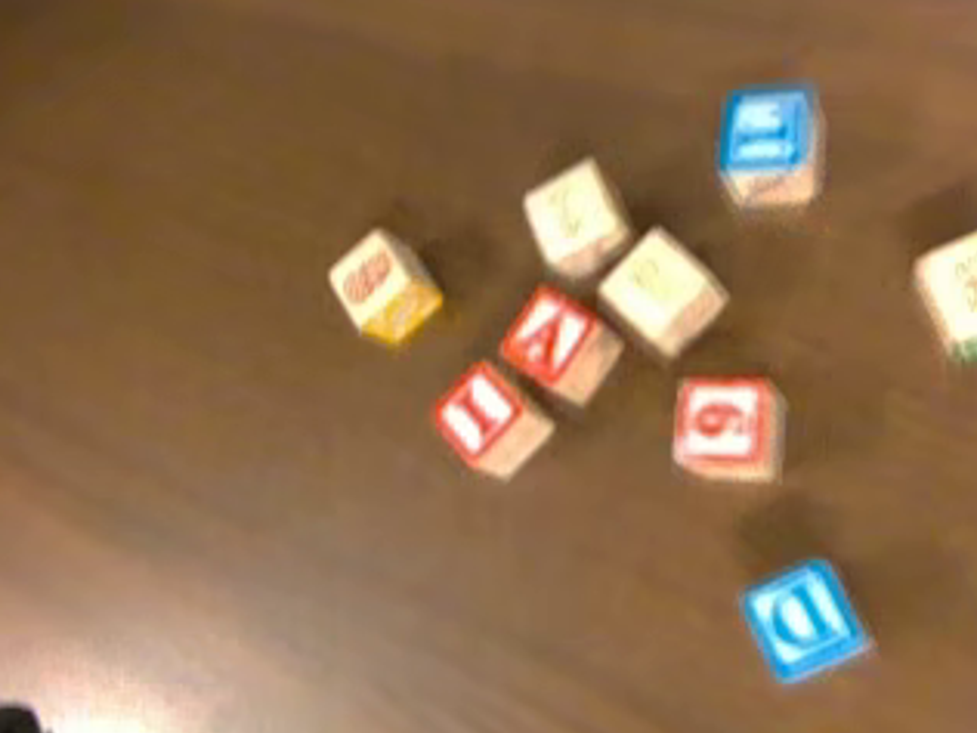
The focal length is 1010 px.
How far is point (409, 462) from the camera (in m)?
0.42
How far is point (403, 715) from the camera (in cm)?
39.8
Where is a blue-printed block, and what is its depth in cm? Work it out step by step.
Position in the image: (814, 635)
Edges: (780, 573), (827, 667)
Size in pixels = √((827 - 780)² + (667 - 573)²) = 105 px
True size ≈ 3.2 cm
Depth = focal length × true size / size in pixels = 1010 × 3.2 / 105 = 30.8 cm
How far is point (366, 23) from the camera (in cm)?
49.3
